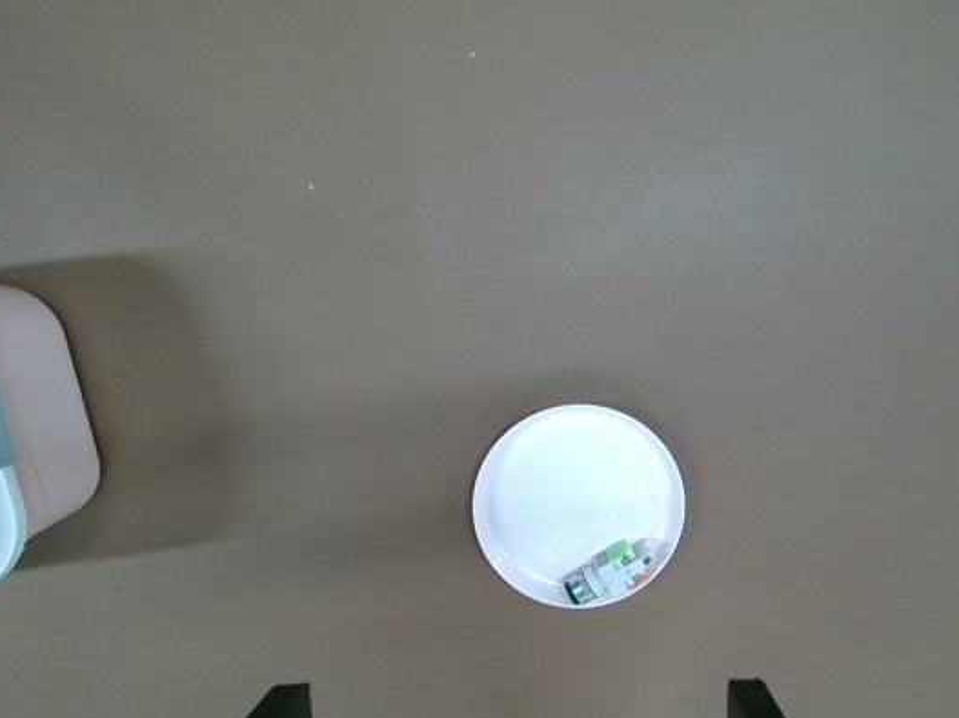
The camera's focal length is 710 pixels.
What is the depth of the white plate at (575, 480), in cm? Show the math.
Actual size ≈ 18.3 cm
Edge pixels: (474, 507), (683, 507)
Size in the image = 683 − 474 = 209 px
Distance from the camera = focal length × actual size / size in the image = 710 × 18.3 / 209 = 62.2 cm
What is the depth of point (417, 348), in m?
0.601
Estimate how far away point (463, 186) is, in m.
0.575
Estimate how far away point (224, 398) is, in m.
0.608
